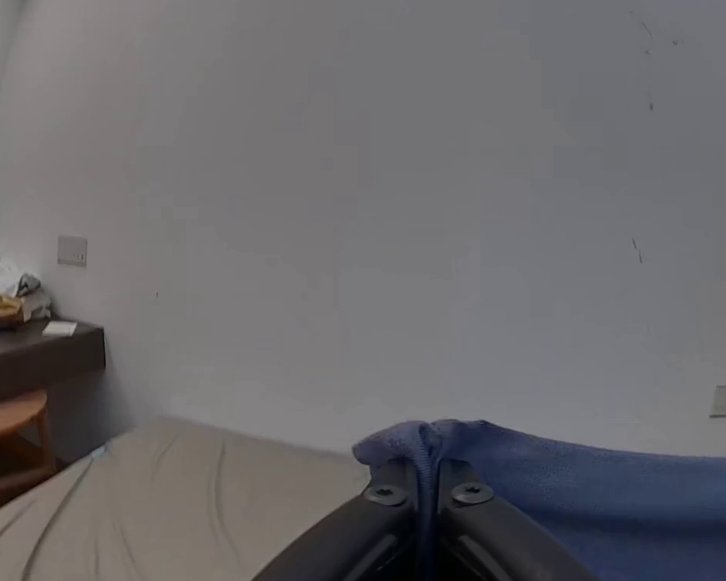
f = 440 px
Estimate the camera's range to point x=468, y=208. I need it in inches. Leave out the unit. 40.9
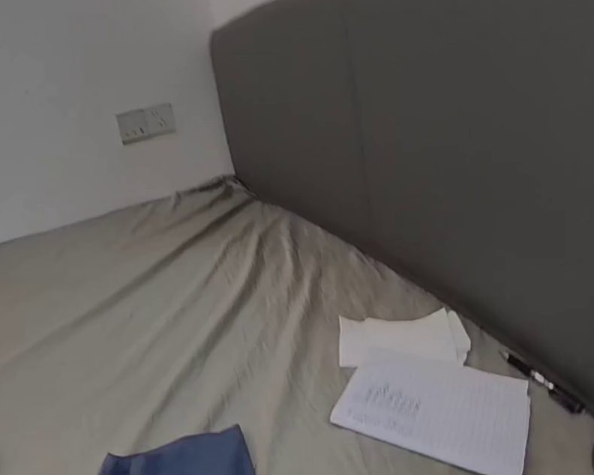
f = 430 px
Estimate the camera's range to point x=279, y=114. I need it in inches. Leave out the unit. 37.8
